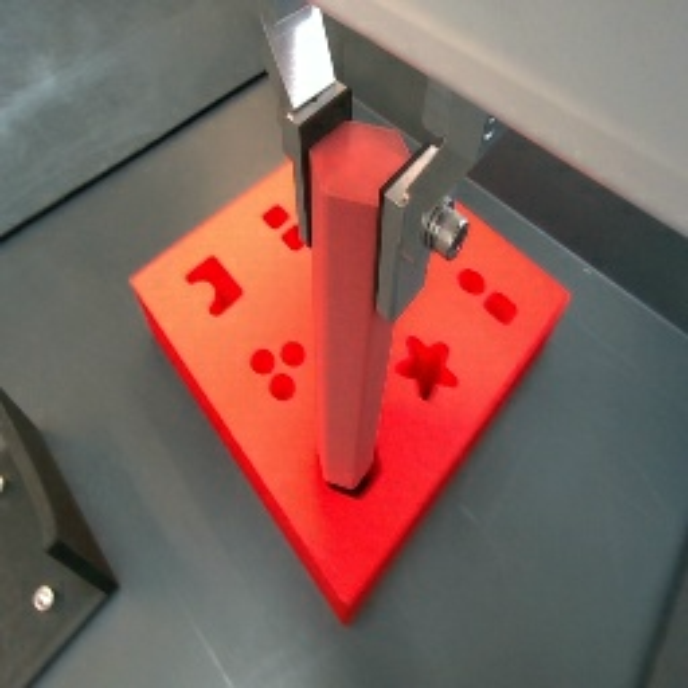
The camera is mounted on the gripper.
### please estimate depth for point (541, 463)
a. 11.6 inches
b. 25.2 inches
a.

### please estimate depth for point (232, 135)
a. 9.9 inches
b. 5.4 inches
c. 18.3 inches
c.

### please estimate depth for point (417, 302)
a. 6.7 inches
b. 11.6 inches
b.

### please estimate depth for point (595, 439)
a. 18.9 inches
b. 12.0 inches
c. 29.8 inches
b.

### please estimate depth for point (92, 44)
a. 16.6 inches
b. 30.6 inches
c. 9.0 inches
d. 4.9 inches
a.

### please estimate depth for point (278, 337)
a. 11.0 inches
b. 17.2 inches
a.

